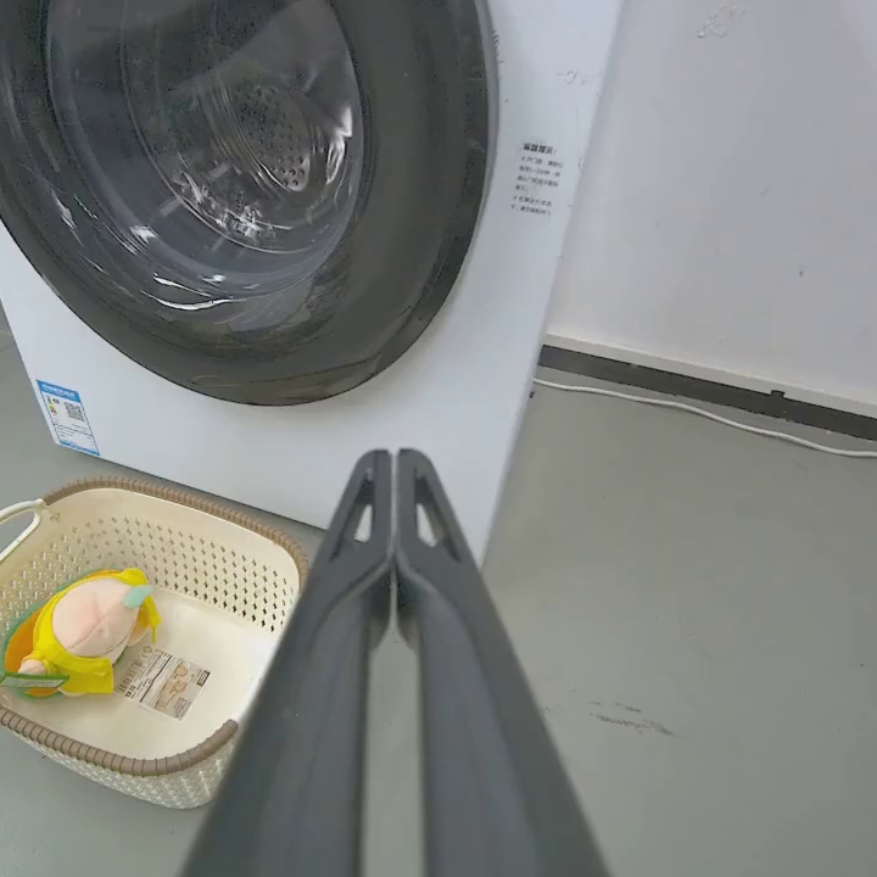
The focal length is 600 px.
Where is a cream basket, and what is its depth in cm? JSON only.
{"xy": [222, 564], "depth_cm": 62.7}
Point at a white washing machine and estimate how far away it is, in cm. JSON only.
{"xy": [271, 172], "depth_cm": 53.0}
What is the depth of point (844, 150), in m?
0.766
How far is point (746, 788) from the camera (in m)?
0.555
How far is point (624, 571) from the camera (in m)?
0.753
